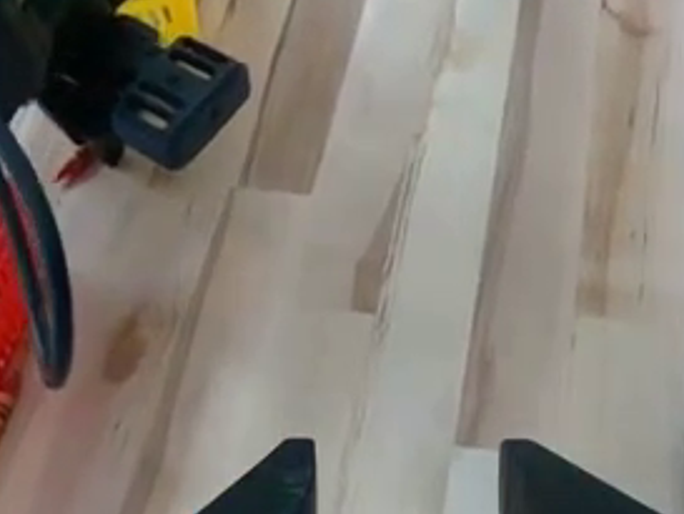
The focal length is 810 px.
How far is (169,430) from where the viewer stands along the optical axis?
351mm

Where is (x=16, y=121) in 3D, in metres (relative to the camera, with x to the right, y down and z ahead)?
(-0.185, -0.076, 0.469)

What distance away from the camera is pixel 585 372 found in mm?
346

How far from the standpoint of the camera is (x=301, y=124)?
0.443 metres

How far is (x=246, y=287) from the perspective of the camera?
0.389 meters

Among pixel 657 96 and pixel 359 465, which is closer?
pixel 359 465

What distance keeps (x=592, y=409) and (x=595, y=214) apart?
0.101m

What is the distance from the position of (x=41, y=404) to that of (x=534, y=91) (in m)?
0.293

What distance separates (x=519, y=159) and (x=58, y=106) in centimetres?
22.1

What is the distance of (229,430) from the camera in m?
0.348

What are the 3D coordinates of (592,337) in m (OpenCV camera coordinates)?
(0.110, 0.036, 0.354)

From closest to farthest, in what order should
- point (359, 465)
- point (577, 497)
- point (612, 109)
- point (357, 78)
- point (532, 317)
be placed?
point (577, 497), point (359, 465), point (532, 317), point (612, 109), point (357, 78)

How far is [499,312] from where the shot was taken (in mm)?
366

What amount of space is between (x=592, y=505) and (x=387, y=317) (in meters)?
0.290

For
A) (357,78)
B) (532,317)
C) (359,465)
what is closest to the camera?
(359,465)

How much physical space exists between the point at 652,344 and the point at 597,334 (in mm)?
23

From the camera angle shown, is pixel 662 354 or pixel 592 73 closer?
pixel 662 354

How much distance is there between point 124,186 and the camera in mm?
432

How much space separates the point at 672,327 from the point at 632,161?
93 mm

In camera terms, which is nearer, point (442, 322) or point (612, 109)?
point (442, 322)

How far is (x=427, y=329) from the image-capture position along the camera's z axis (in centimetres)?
36.5

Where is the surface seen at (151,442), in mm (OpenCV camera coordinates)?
(-83, 81, 349)

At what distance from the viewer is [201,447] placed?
0.345m
